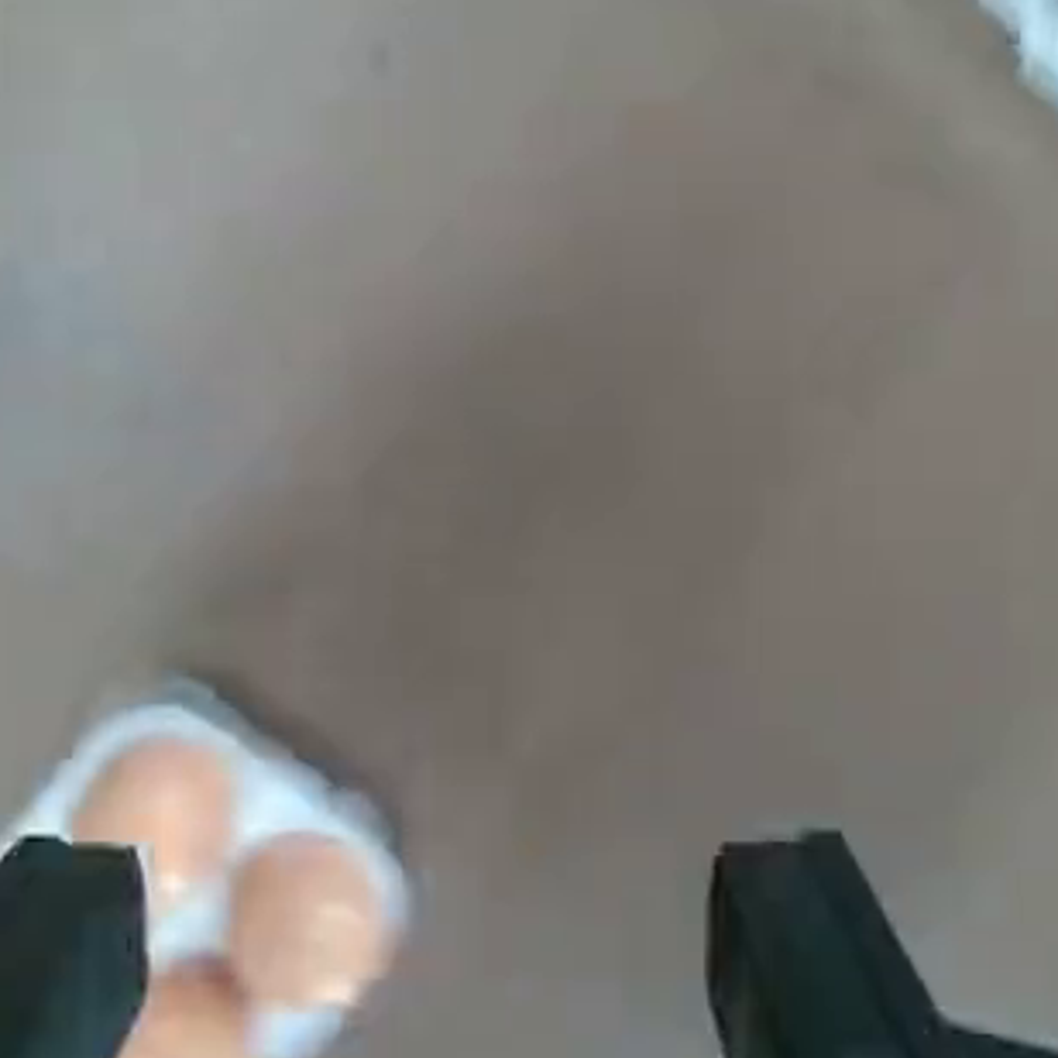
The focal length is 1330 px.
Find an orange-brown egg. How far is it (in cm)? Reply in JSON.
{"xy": [163, 798], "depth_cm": 35.1}
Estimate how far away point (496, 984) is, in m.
0.420
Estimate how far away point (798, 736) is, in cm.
42.8
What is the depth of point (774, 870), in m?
0.121
